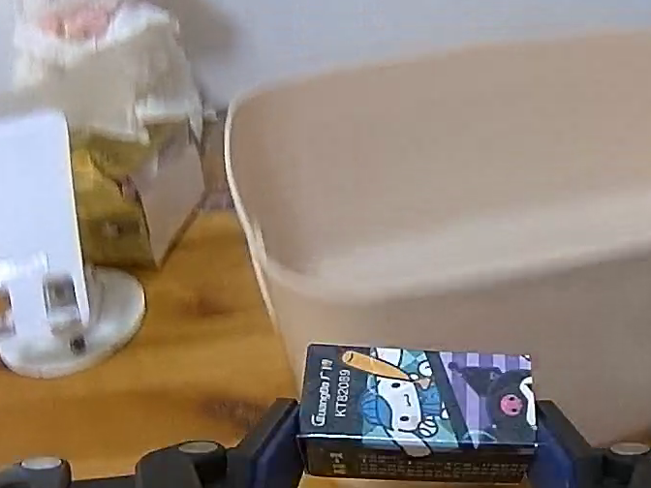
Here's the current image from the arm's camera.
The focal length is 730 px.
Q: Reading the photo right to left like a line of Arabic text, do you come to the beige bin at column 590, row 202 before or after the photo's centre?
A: before
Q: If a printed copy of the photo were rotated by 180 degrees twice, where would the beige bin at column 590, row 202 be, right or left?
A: right
